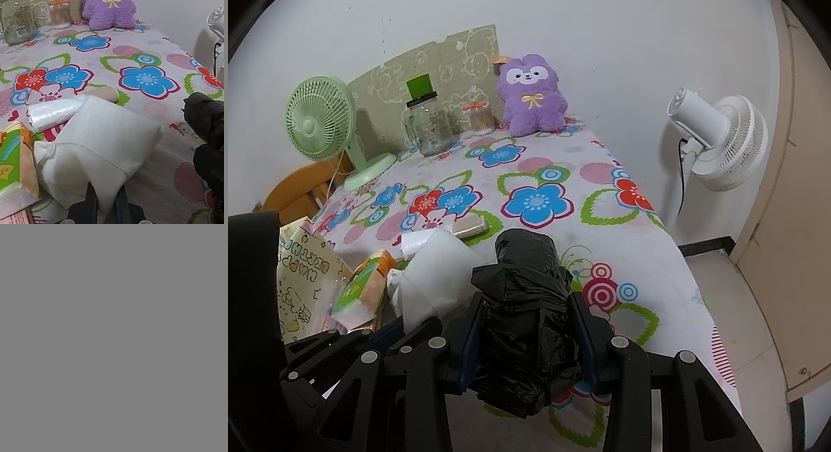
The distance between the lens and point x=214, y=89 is 23.8 cm.
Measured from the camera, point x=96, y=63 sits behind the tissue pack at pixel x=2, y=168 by 18.5 cm.
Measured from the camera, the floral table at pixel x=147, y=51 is 32.5 cm away.
